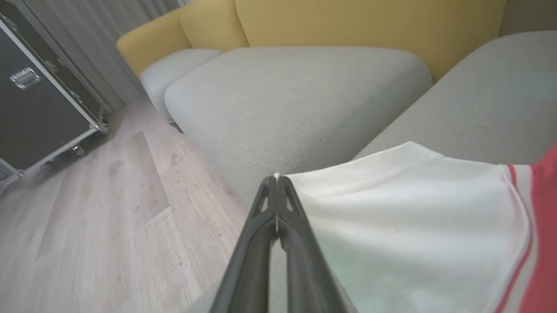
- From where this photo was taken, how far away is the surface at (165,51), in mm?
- The surface at (165,51) sits about 2104mm away.
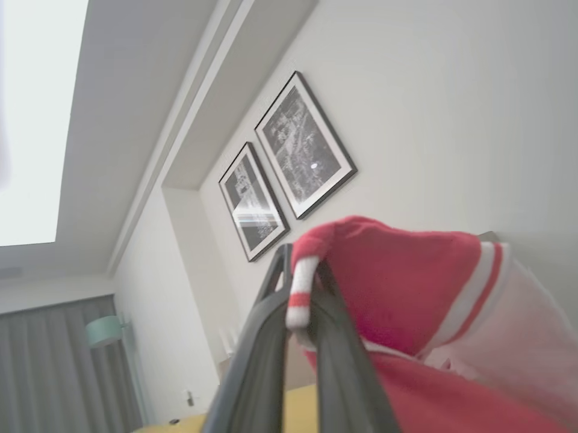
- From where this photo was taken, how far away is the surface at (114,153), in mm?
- The surface at (114,153) sits about 2023mm away.
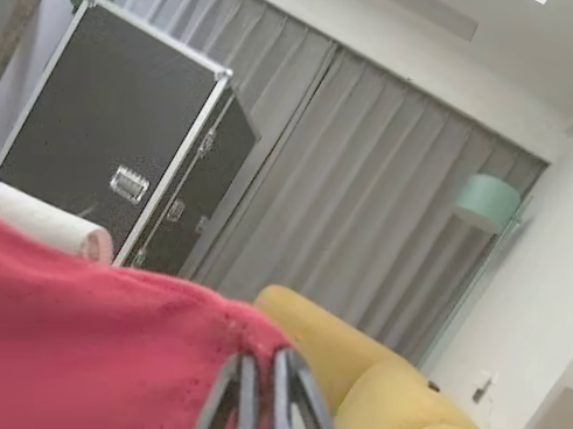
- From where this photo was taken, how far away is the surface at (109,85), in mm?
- The surface at (109,85) sits about 2478mm away.
